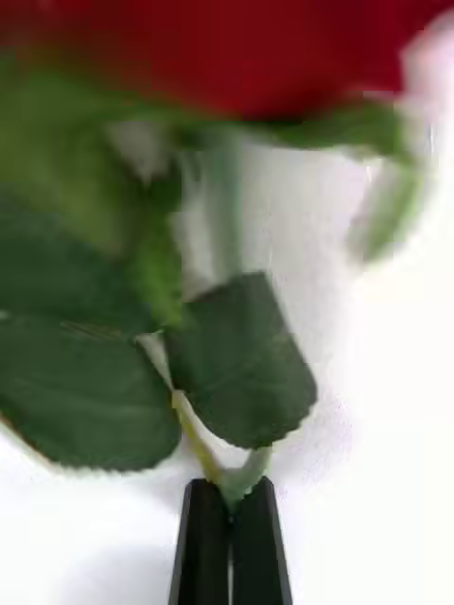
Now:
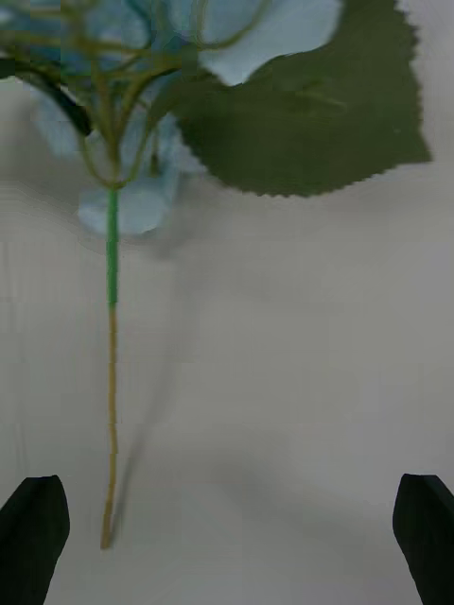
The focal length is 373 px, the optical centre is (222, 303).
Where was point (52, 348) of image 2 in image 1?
out of view
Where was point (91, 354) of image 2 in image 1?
out of view
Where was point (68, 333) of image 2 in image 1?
out of view
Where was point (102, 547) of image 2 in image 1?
out of view
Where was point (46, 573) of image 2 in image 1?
on the gripper
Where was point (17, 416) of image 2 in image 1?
out of view
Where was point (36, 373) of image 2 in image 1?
out of view
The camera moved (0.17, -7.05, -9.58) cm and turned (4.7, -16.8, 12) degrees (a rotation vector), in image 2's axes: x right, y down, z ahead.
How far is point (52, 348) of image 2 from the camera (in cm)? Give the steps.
Same point in image 1: out of view, so can't triangulate
Depth ≈ 20.3 cm
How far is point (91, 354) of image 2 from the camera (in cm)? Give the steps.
Same point in image 1: out of view, so can't triangulate
Depth ≈ 19.7 cm
